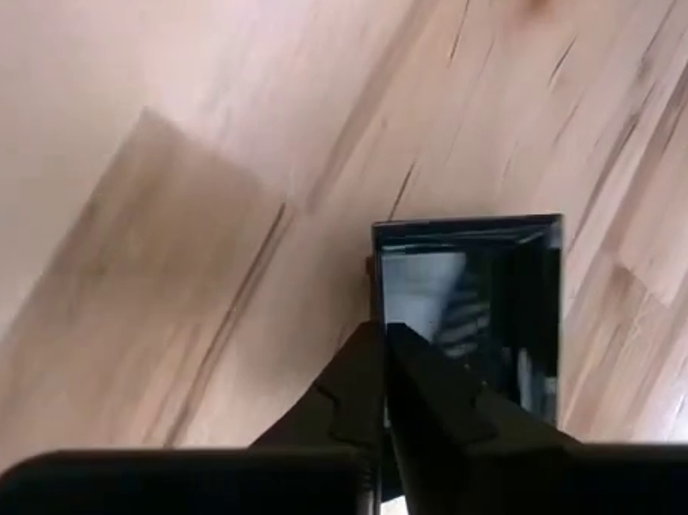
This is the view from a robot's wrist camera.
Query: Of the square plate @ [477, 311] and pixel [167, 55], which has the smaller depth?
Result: pixel [167, 55]
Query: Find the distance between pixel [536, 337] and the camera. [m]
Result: 0.123
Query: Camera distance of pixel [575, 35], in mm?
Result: 145
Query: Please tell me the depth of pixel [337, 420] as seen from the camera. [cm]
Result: 6.3
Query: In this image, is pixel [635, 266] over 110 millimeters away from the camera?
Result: Yes
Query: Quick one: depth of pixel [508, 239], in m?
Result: 0.117
